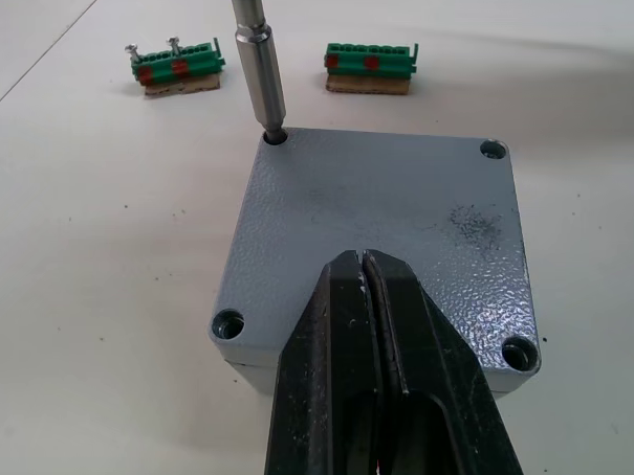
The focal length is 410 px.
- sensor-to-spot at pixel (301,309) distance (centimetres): 10
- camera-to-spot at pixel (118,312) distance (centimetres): 16
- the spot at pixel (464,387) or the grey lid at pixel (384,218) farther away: grey lid at pixel (384,218)
